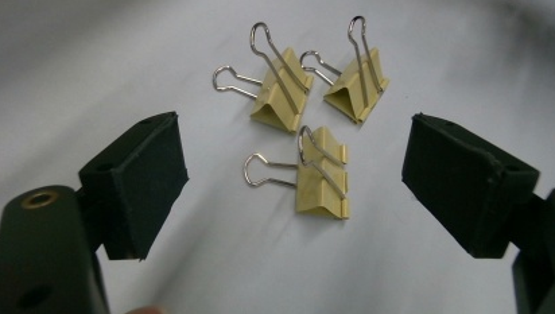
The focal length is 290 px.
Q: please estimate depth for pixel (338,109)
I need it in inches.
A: 7.1 in
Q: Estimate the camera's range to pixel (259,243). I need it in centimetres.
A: 13.8 cm
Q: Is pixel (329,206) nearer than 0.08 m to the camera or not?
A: no
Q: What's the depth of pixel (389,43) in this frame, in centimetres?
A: 21.7 cm
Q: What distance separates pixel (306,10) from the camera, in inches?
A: 8.3 in
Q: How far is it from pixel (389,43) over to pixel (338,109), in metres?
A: 0.081 m
